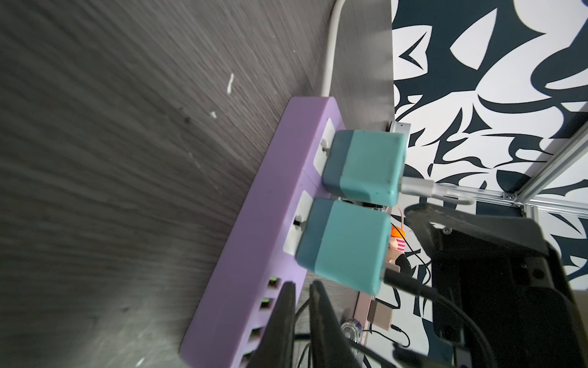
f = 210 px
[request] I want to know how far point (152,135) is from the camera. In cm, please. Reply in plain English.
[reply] It's about 7.5 centimeters away.
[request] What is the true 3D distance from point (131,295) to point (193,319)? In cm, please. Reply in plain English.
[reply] The distance is about 3.6 centimeters.
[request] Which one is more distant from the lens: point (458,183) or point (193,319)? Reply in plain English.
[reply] Point (458,183), I'd say.
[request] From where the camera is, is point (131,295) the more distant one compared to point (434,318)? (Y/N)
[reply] N
